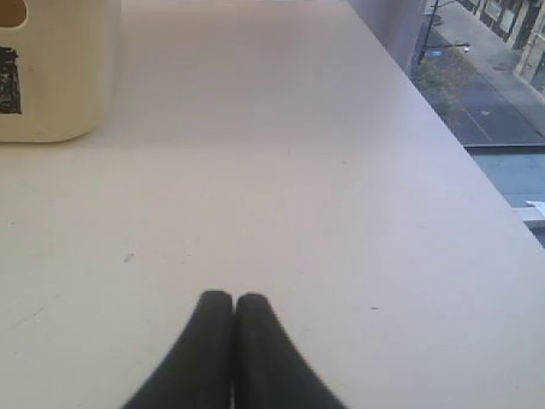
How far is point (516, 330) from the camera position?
315mm

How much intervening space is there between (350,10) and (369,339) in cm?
46.2

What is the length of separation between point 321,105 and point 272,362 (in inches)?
16.29

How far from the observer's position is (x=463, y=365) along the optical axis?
29.5 cm

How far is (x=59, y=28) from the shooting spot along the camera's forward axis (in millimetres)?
364

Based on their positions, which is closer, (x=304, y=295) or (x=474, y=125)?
(x=304, y=295)

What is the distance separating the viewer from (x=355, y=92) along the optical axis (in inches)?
20.01

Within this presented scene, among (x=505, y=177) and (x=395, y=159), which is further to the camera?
(x=505, y=177)

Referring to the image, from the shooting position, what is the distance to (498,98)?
2429mm

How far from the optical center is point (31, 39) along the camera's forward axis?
36.0 cm

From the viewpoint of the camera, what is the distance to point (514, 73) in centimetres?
261.4

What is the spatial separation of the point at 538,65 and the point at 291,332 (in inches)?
105.36

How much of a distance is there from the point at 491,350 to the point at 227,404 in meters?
0.246

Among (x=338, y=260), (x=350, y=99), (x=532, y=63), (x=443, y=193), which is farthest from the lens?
(x=532, y=63)

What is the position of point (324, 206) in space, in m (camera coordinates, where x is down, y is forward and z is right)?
(0.001, 0.381, 0.033)

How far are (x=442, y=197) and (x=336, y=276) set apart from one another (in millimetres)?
109

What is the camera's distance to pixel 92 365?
0.276 m

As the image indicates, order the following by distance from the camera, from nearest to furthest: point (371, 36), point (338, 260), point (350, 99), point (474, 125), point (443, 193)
point (338, 260) < point (443, 193) < point (350, 99) < point (371, 36) < point (474, 125)

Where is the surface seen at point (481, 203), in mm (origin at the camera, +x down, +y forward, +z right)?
(-1, 396, 135)

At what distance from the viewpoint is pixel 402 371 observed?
0.949 feet

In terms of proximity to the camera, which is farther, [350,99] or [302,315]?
[350,99]

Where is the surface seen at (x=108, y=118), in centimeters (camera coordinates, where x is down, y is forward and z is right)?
(-6.6, 44.8, -12.6)

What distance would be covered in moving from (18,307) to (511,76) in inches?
103.61
